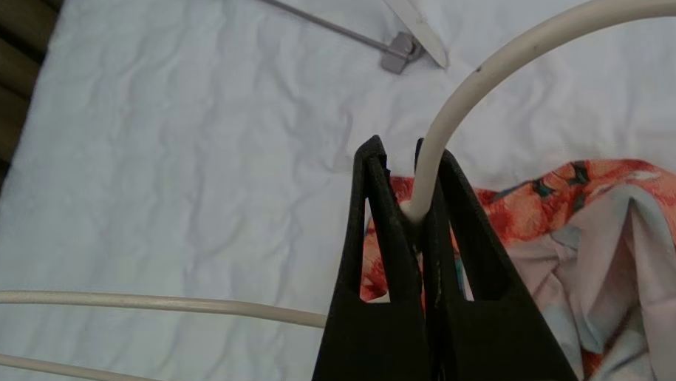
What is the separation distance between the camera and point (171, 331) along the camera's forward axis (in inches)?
21.59

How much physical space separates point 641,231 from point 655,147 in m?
0.143

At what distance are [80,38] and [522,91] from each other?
0.670 m

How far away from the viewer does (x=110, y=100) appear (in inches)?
27.51

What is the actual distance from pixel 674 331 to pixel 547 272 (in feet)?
0.309

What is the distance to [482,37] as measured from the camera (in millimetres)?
542

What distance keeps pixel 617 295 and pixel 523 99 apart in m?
0.229

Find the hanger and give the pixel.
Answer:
(442, 120)

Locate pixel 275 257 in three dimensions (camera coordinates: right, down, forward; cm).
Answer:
(-6.8, 7.3, 53.9)

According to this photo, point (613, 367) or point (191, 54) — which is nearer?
point (613, 367)

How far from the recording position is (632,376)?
0.335 metres

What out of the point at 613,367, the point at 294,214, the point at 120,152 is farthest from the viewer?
the point at 120,152

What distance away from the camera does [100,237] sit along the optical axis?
2.045ft

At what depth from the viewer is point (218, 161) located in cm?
60.8

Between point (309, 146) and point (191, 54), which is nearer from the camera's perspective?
point (309, 146)

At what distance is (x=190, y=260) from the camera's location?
571 millimetres

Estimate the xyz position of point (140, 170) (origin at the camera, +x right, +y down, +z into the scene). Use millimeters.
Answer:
(-257, -27, 641)

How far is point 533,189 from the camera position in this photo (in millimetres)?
430
